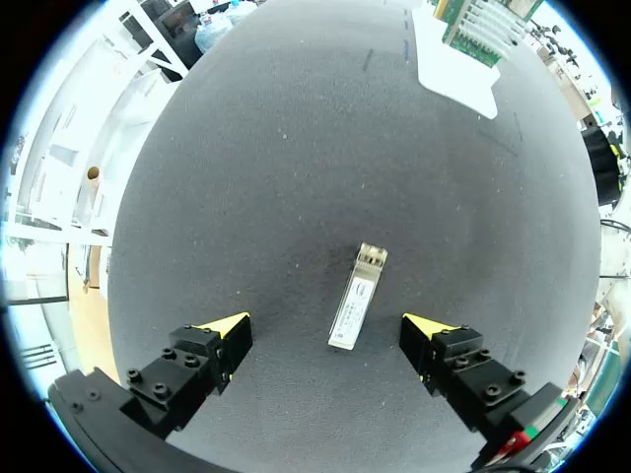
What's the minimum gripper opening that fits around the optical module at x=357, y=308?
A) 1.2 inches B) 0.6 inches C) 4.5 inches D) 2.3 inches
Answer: B
